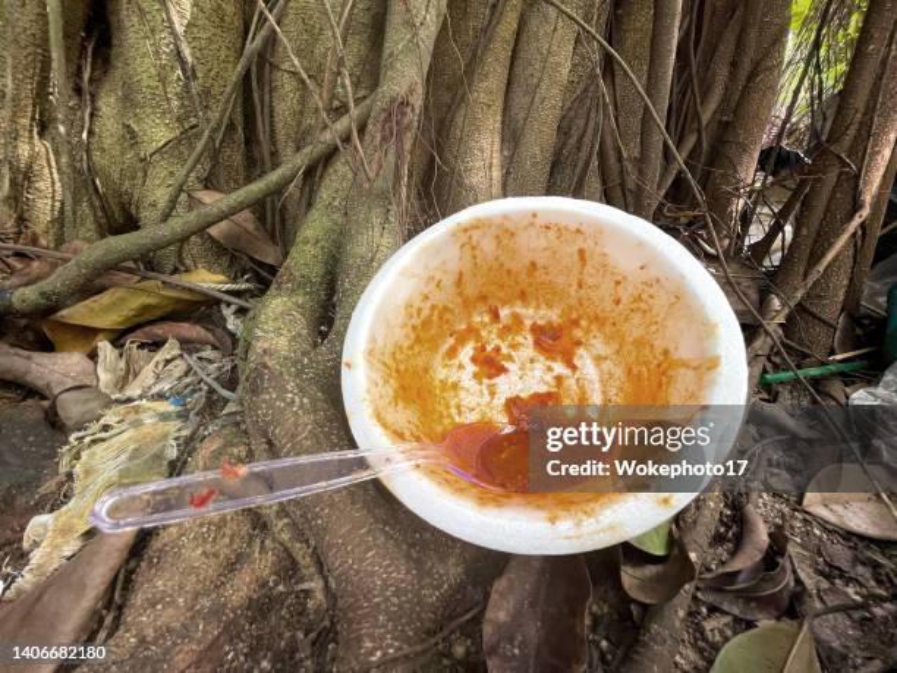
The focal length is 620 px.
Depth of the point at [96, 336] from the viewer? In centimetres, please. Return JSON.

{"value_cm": 29.4}

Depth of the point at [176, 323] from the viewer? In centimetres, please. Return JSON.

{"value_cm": 30.1}

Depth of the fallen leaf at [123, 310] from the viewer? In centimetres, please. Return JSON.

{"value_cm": 29.3}

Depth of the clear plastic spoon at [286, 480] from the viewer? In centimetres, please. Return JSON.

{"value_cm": 22.2}

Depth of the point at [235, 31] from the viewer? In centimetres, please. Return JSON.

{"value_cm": 31.9}

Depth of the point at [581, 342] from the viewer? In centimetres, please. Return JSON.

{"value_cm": 26.7}

